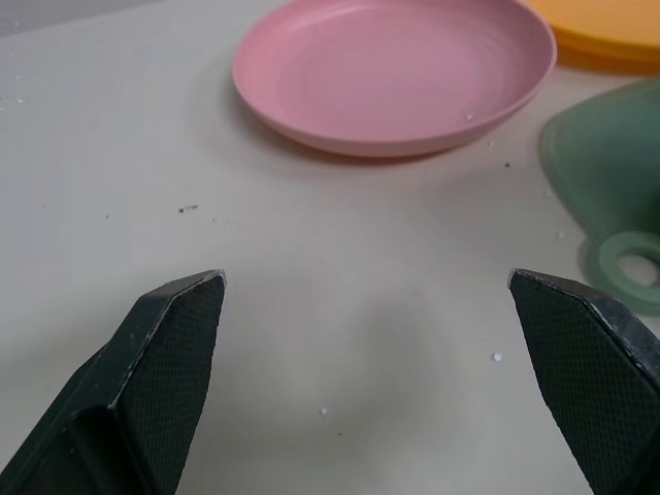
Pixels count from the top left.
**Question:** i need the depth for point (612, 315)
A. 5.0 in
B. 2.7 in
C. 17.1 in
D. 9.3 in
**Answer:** B. 2.7 in

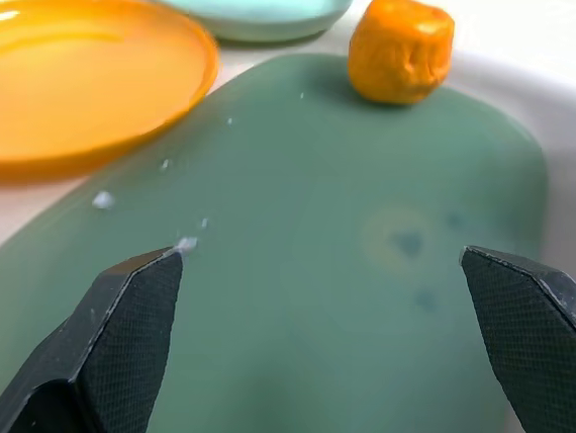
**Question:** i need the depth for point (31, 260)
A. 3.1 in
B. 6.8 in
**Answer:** B. 6.8 in

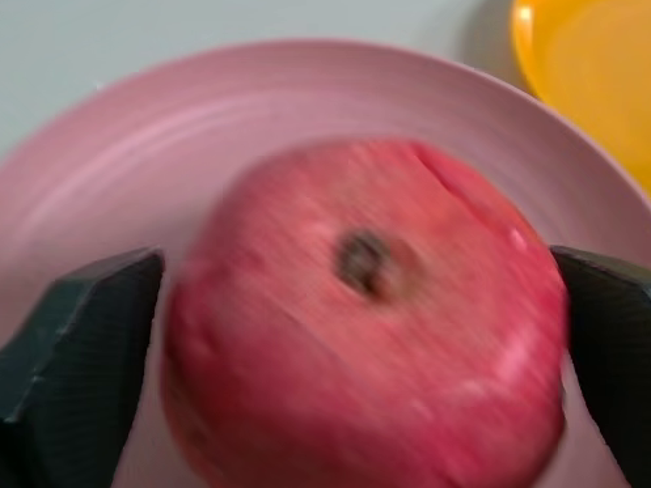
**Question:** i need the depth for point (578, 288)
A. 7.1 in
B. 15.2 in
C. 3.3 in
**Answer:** C. 3.3 in

